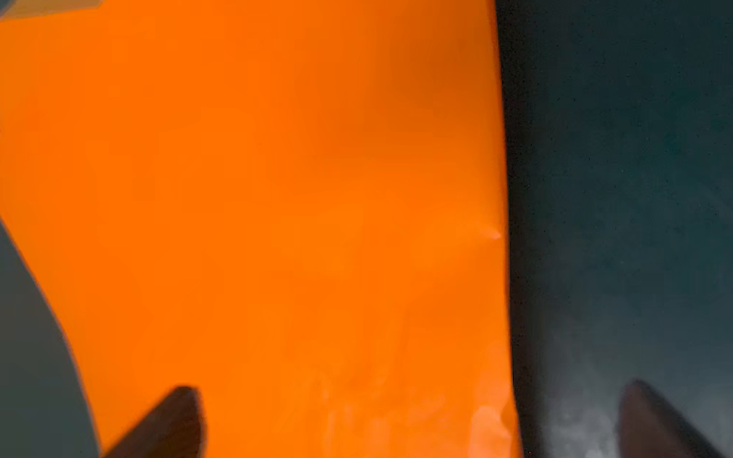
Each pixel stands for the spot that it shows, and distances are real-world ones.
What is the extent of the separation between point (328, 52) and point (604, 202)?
0.381 ft

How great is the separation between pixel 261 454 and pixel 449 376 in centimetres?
9.8

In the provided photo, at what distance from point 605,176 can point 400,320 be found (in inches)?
3.58

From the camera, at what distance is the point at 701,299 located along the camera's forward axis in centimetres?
16.5

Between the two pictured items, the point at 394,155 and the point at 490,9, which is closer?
the point at 490,9

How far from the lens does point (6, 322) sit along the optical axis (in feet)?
1.123

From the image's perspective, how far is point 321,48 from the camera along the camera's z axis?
0.598ft

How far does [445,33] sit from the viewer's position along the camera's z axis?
6.52 inches

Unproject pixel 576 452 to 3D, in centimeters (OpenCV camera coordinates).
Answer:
(7.9, 7.6, 19.3)

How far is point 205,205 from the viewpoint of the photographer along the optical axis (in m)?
0.225

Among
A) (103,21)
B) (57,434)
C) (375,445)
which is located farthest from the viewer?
(57,434)

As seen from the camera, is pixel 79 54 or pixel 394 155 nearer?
pixel 394 155

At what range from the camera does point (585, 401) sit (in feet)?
0.618

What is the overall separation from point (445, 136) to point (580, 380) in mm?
99

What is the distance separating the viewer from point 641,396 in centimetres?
9.1

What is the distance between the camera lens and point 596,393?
18.6 centimetres

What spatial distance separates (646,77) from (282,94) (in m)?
0.138

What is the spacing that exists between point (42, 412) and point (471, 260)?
296 millimetres

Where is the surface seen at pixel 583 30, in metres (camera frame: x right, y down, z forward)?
(0.082, -0.070, 0.168)

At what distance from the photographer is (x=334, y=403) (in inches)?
8.30

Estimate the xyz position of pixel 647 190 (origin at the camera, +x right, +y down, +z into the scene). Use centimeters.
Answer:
(10.0, -1.3, 16.7)

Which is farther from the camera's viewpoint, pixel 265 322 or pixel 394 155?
pixel 265 322

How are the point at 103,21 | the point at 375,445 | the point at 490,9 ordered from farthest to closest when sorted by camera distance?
the point at 103,21, the point at 375,445, the point at 490,9
